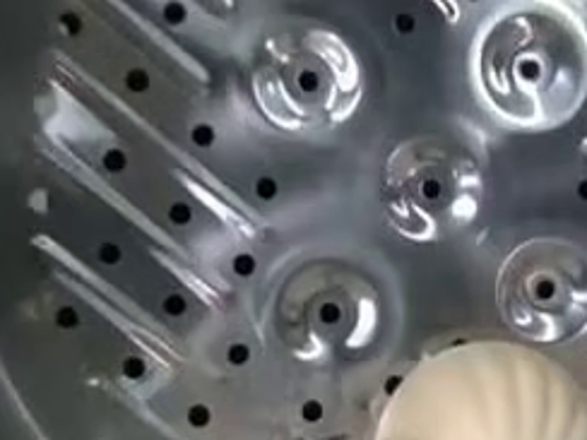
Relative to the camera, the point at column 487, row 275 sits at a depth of 25.4 cm.
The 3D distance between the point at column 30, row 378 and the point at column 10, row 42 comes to 9.7 cm.
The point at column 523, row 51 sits 25.5 cm from the camera.
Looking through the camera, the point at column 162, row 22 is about 25.7 cm away.
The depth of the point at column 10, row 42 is 25.2 cm.
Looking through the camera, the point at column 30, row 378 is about 25.3 cm away.
